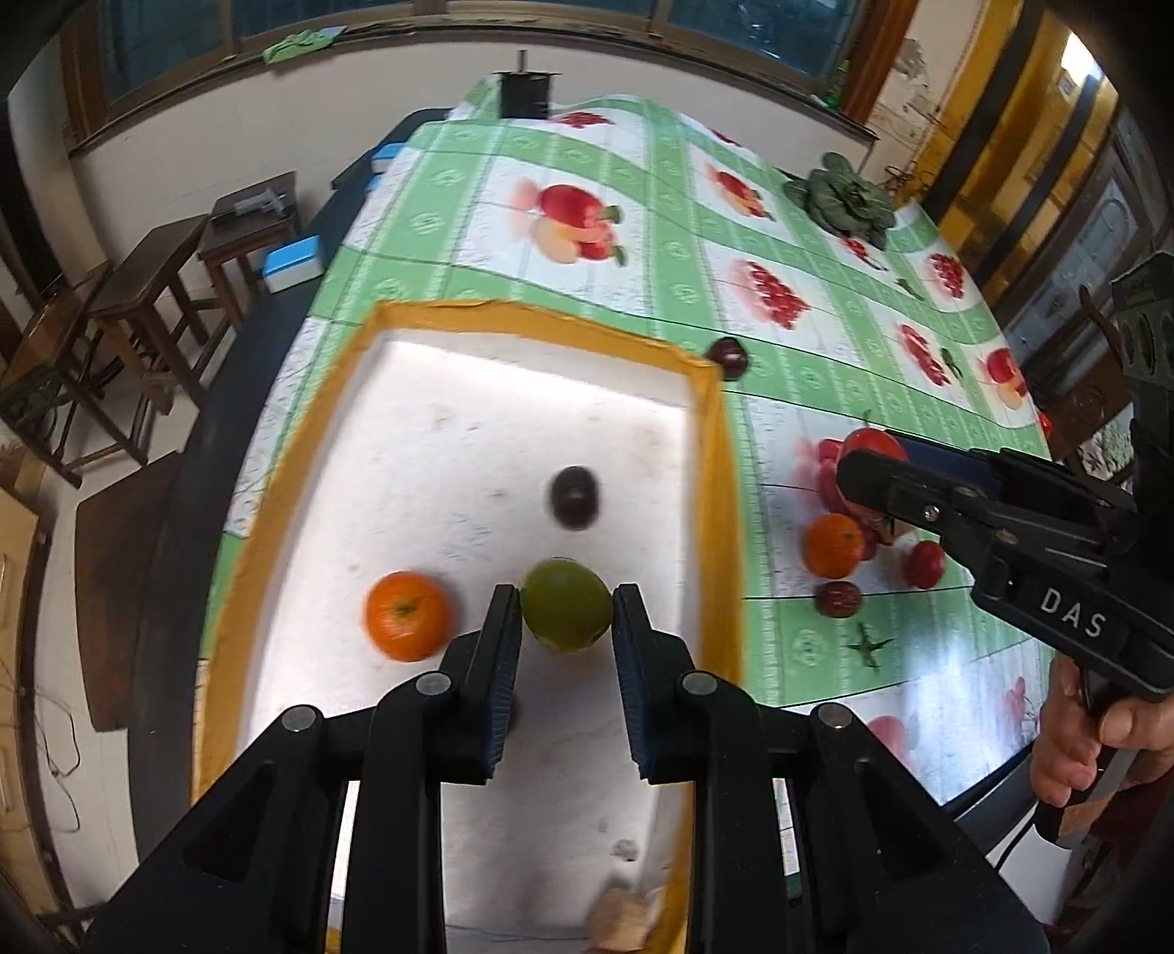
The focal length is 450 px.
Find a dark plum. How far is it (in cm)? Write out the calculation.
Pixel: (574, 496)
Edges: (574, 465), (574, 530)
Span in pixels = 530 - 465 = 65 px
True span ≈ 2.9 cm
Depth = focal length × true span / span in pixels = 450 × 2.9 / 65 = 20.1 cm
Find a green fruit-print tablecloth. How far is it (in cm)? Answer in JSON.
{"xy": [661, 221], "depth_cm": 35.1}
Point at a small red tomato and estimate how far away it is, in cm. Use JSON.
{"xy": [923, 563], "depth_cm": 21.8}
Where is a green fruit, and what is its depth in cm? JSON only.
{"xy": [567, 604], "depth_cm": 11.4}
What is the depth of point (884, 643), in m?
0.209
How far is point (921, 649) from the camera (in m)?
0.210
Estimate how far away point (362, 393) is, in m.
0.220
